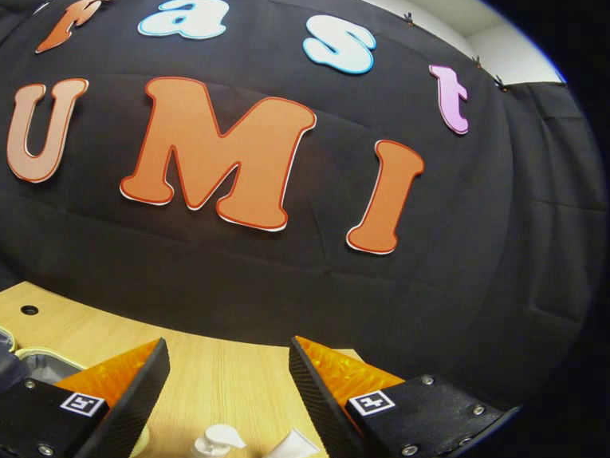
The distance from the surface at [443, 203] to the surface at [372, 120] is 328 millimetres.
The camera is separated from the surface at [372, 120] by 548 millimetres.
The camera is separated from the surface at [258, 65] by 449 millimetres.
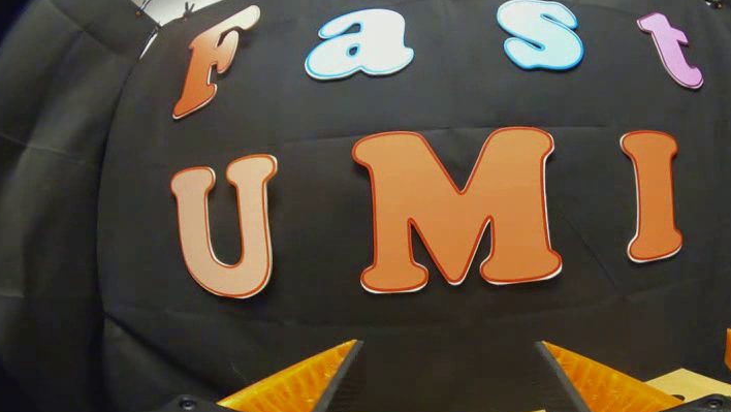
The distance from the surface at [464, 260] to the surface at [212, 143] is 533 millimetres.
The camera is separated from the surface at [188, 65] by 646 millimetres.
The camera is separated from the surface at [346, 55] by 542 millimetres.
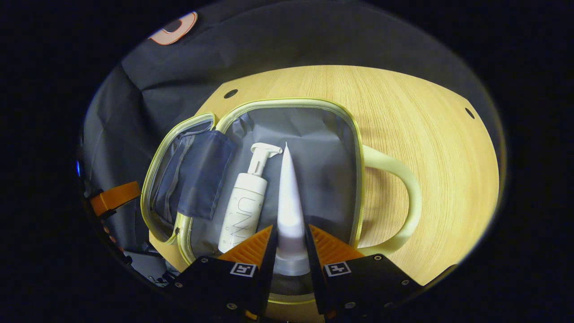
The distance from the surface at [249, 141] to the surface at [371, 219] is 239 millimetres.
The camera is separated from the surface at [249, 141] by 250 millimetres.
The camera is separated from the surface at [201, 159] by 186 millimetres.
